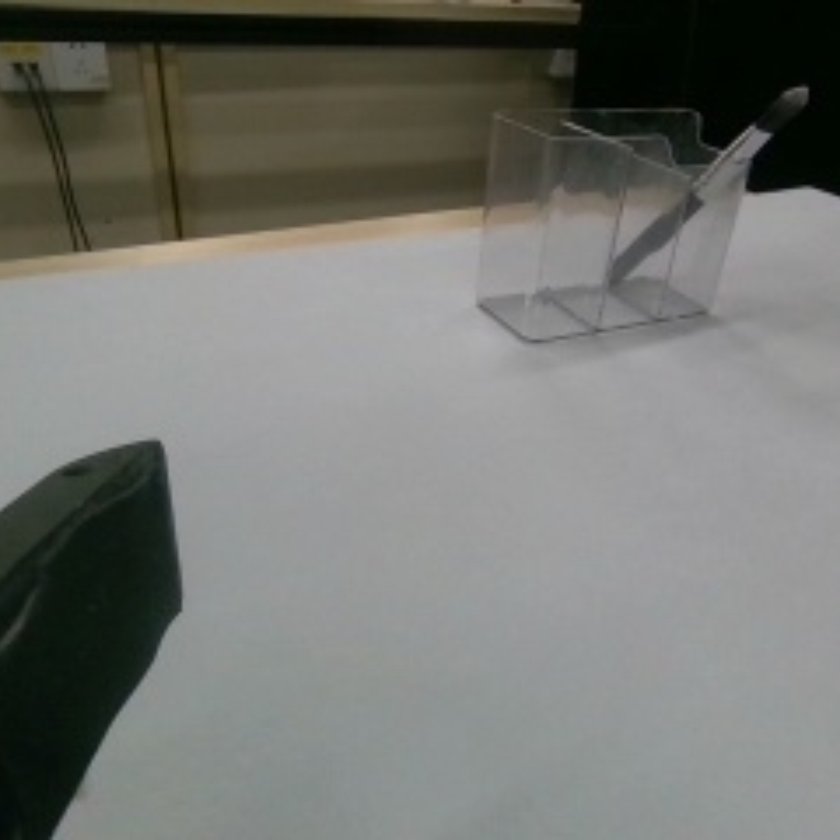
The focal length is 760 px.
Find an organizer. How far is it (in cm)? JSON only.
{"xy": [603, 236], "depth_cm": 36.6}
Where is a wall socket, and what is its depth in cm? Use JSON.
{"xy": [71, 68], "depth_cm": 127.0}
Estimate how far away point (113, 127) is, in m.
1.365
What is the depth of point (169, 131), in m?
1.423
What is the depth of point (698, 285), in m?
0.414
